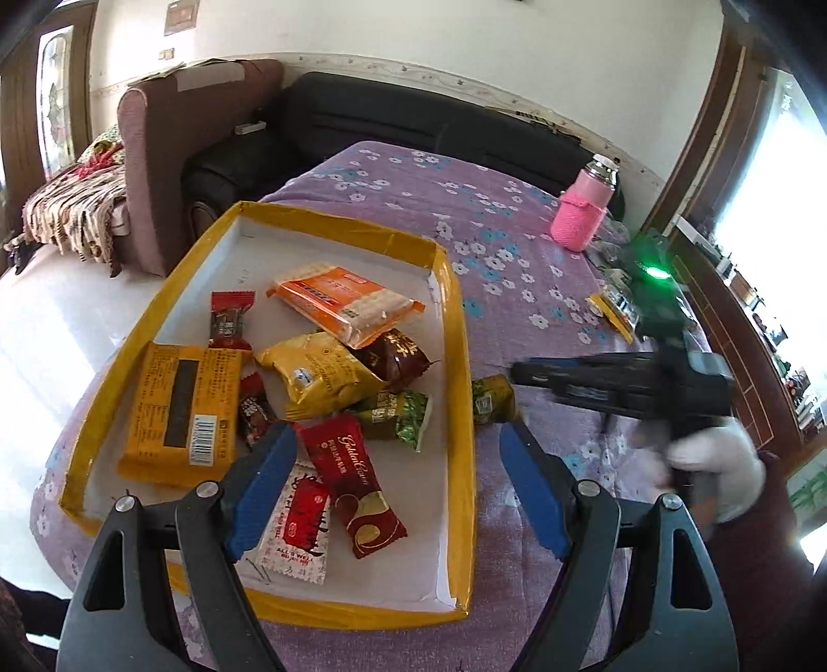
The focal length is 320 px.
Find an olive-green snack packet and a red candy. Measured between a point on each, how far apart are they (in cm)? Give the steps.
Olive-green snack packet: pixel (386, 416), depth ~ 18.3 cm
Red candy: pixel (334, 444), depth ~ 17.0 cm
Offset across the image ~ 3.2 cm
Depth offset = 18.3 - 17.0 = 1.3 cm
Straight-line distance = sqrt(offset across the image**2 + depth offset**2) = sqrt(3.2**2 + 1.3**2) = 3.5 cm
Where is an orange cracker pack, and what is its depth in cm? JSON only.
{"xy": [354, 309], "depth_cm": 21.1}
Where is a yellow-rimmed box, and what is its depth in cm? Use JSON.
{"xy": [417, 582], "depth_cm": 14.8}
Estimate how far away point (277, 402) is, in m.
0.20
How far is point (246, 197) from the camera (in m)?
1.05
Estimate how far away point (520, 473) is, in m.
0.09
